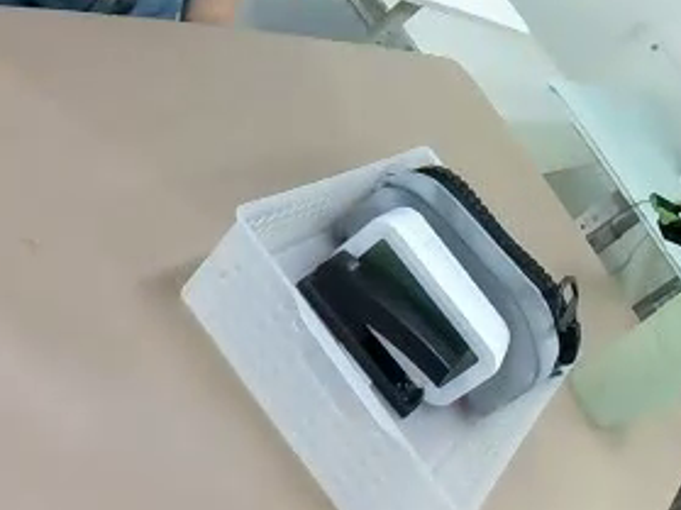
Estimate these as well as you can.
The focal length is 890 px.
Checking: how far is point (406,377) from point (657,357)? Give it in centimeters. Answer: 29 centimeters
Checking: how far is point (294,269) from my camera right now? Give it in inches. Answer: 24 inches
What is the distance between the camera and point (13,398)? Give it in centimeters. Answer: 39 centimeters
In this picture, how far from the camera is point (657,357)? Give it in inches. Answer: 30 inches
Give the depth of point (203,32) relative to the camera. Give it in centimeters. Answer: 73 centimeters
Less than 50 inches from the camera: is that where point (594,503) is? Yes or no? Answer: yes
